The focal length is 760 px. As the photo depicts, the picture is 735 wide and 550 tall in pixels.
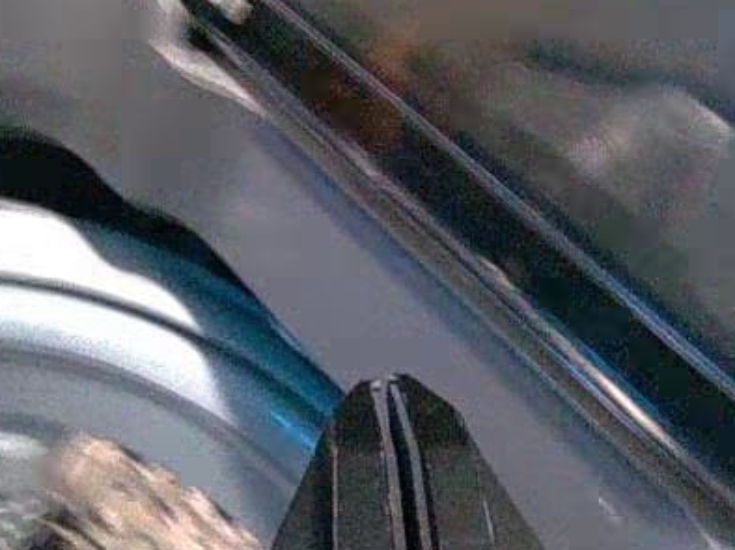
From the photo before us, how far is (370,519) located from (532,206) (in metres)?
0.182

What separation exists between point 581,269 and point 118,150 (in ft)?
0.618

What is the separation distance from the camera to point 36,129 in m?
0.304

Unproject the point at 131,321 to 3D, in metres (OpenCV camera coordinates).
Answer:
(-0.110, 0.021, 0.343)

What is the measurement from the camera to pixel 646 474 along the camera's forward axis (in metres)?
0.214

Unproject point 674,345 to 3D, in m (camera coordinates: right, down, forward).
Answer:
(0.086, 0.020, 0.221)

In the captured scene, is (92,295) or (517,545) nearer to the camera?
(517,545)

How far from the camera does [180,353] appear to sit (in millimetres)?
350

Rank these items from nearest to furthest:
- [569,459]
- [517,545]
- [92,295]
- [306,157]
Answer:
1. [517,545]
2. [569,459]
3. [306,157]
4. [92,295]

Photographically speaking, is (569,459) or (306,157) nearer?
(569,459)

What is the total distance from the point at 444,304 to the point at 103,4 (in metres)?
0.173

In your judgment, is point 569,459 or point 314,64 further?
point 314,64

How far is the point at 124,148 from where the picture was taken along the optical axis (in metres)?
0.305

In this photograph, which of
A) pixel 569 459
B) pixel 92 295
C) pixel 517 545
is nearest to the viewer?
pixel 517 545

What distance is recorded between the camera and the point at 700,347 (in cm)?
22.0

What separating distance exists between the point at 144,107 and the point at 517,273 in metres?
0.158

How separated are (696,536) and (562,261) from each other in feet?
0.273

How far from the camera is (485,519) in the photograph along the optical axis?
78mm

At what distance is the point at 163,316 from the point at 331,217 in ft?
0.405

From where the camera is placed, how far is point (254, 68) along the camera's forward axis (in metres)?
0.292

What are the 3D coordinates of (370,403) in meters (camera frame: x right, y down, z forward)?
(0.000, 0.016, 0.095)

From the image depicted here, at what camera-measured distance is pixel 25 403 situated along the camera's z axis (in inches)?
13.70

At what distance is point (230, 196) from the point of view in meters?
0.291
